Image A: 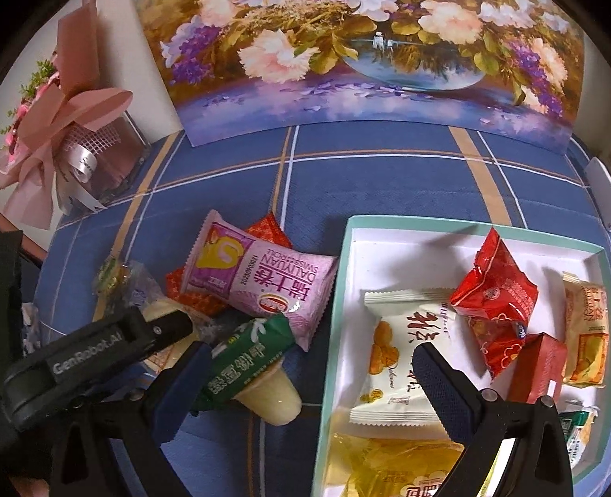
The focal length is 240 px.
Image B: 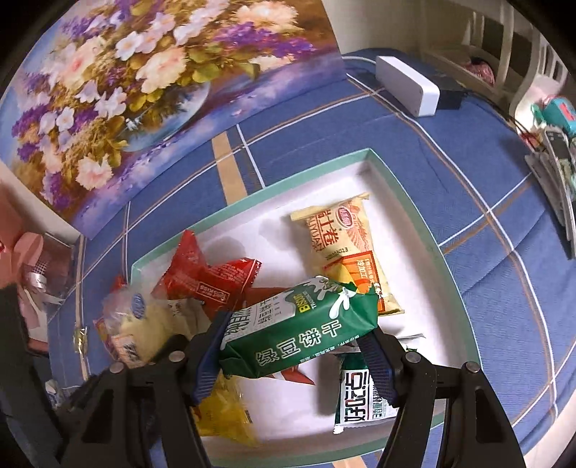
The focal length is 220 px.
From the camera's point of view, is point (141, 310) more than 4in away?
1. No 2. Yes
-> 2
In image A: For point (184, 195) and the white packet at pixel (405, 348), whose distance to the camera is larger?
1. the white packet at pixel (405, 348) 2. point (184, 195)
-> 2
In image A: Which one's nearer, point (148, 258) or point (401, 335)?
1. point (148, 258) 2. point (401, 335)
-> 2
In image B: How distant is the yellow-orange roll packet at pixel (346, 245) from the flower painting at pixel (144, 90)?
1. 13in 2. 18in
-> 1
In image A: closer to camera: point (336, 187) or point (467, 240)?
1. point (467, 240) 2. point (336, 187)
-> 1
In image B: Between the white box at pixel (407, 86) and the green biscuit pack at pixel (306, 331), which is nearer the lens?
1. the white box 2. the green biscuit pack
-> 2
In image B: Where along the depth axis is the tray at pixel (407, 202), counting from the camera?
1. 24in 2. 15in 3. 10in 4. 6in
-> 4
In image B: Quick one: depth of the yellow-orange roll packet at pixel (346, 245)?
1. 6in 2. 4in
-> 1
